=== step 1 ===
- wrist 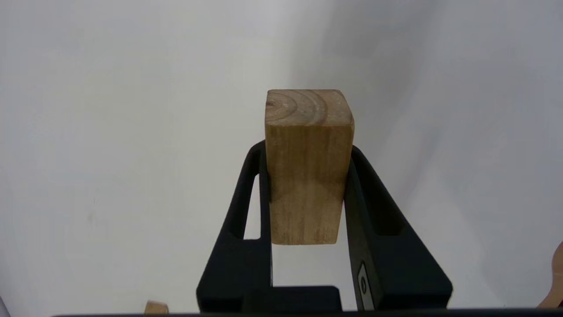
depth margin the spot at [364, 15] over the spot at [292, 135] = 7.4cm
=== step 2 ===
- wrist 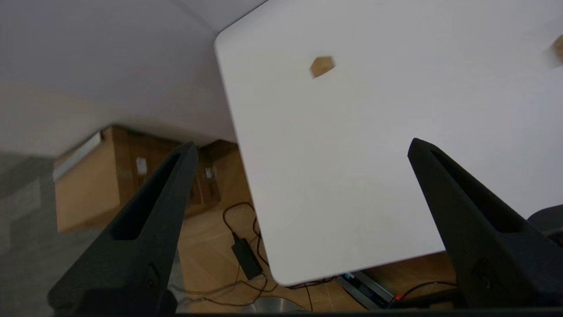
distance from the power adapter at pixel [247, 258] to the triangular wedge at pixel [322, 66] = 113.7cm
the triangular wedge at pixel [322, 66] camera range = 54.6cm
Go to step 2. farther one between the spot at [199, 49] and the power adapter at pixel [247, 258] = the power adapter at pixel [247, 258]
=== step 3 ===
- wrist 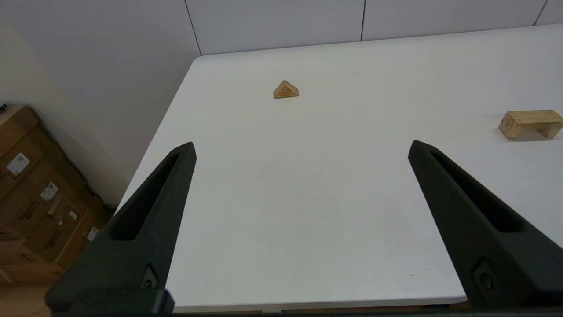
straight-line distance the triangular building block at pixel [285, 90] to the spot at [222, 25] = 27.5cm
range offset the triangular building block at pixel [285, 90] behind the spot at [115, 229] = 45.3cm
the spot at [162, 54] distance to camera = 70.8cm
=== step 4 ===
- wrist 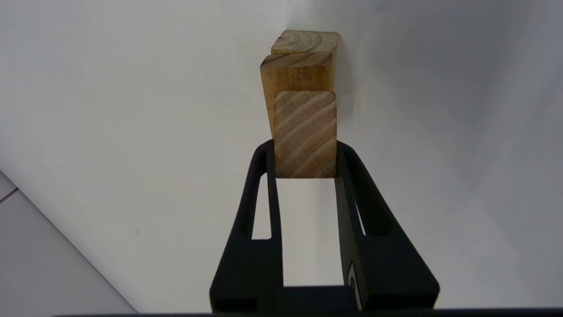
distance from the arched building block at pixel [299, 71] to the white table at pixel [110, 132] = 19.8cm
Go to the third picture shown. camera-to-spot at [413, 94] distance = 50.7cm
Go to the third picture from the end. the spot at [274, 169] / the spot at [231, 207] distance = 100.6cm
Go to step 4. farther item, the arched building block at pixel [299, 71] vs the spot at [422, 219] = the spot at [422, 219]
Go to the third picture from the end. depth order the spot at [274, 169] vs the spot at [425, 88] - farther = the spot at [274, 169]
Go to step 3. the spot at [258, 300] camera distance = 27.7cm
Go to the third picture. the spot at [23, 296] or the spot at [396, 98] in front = the spot at [396, 98]
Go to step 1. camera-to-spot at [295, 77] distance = 19.4cm
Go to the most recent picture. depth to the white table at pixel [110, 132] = 23.8cm
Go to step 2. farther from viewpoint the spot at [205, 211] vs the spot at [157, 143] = the spot at [205, 211]
